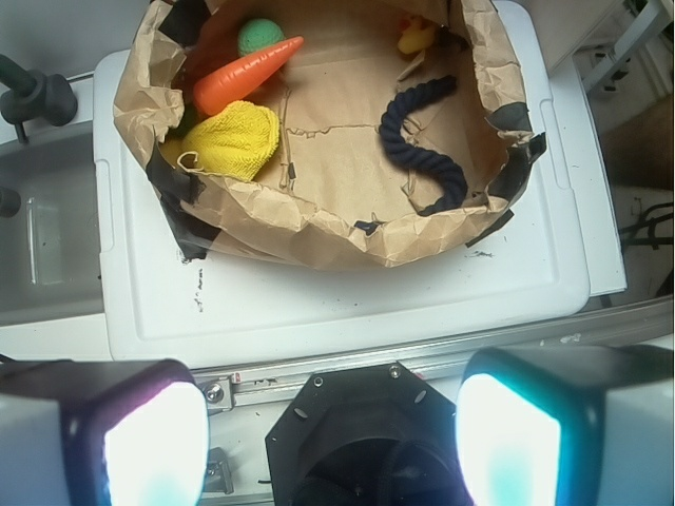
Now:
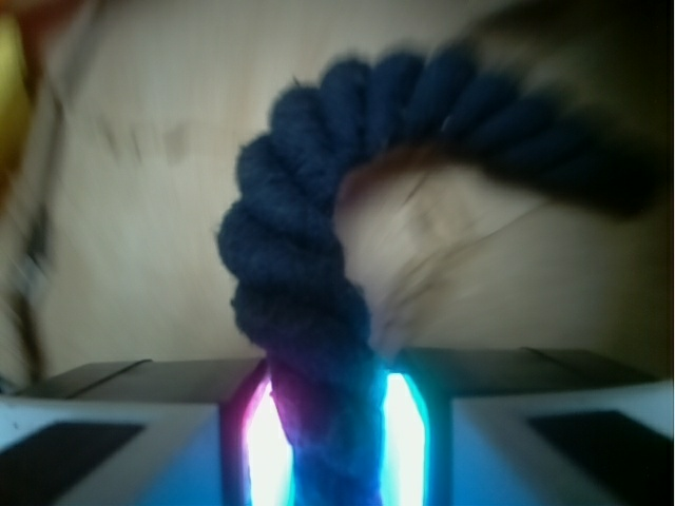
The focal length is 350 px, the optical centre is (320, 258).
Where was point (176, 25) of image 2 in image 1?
[313, 81]
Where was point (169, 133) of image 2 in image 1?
[323, 117]
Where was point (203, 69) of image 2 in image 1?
[328, 94]
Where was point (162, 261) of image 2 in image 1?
[333, 159]
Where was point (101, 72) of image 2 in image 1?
[290, 102]
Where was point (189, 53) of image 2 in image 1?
[321, 90]
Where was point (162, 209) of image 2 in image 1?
[328, 142]
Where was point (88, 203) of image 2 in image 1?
[300, 147]
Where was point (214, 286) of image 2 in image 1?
[353, 162]
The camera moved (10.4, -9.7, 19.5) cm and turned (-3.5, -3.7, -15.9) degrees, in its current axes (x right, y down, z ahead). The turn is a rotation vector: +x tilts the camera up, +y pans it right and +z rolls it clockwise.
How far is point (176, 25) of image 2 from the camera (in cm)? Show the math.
In image 1: (313, 81)
Lens distortion: too large to triangulate
Estimated depth ≈ 10.3 cm
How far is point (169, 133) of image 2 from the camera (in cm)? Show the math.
In image 1: (323, 117)
Lens distortion: small
Corrected for the turn = (323, 117) rotated by (3.5, 3.7, 15.9) degrees = (389, 100)
Disparity in x = 389 - 169 = 220 px
Pixels from centre = 389 - 320 = 69 px
Depth = (focal length * move right - pixels from centre * move ahead) / disparity = (350 * 10.4 - 69 * 19.5) / 220 = (3640 - 1345.5) / 220 = 2294.5 / 220 = 10.4 cm
